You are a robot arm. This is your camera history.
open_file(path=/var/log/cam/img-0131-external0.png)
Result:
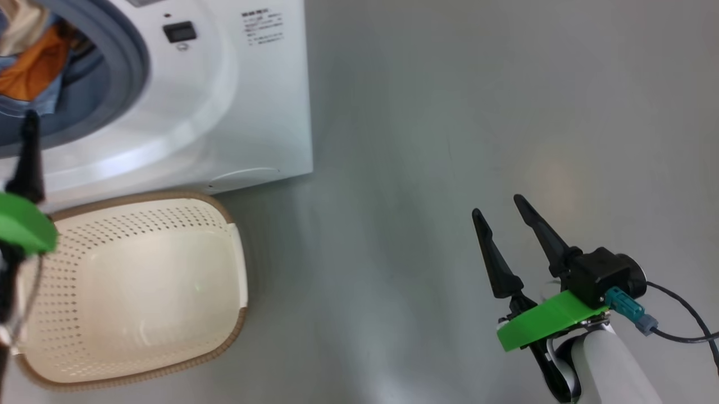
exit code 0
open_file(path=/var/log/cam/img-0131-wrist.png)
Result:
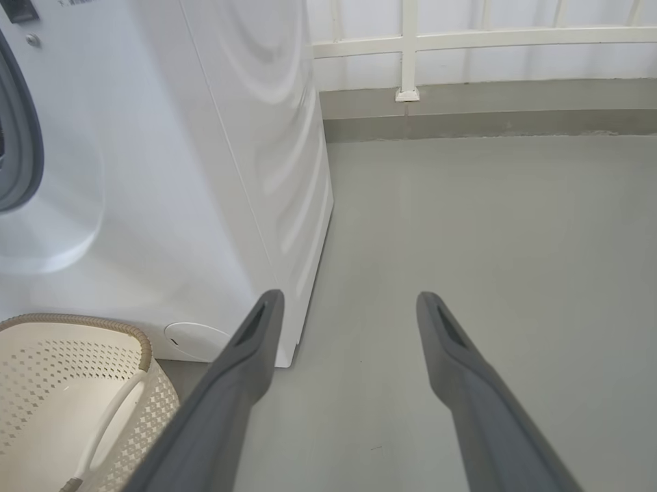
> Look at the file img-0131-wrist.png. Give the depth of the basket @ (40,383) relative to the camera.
47.6 cm
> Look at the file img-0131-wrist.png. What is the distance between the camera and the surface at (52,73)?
22.1 cm
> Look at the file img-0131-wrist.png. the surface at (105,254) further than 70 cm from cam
no
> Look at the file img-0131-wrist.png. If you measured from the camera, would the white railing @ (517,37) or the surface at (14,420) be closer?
the surface at (14,420)
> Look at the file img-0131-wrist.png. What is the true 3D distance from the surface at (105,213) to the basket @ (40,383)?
37.2 cm
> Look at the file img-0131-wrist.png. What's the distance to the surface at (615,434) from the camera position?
34.0 cm
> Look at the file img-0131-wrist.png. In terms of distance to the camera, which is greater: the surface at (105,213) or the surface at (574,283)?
the surface at (574,283)
